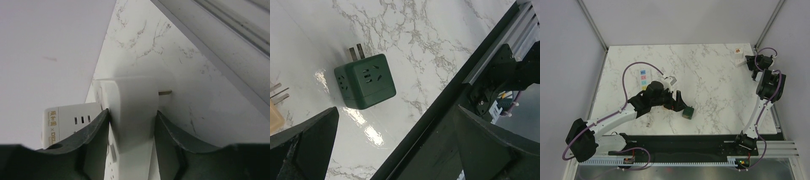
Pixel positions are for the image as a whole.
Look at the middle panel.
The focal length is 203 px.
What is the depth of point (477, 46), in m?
0.45
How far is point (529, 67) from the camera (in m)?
0.36
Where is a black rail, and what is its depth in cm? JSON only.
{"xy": [435, 132], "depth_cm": 36.9}
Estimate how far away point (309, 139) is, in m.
0.10
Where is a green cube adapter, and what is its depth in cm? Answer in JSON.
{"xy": [365, 80], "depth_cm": 23.7}
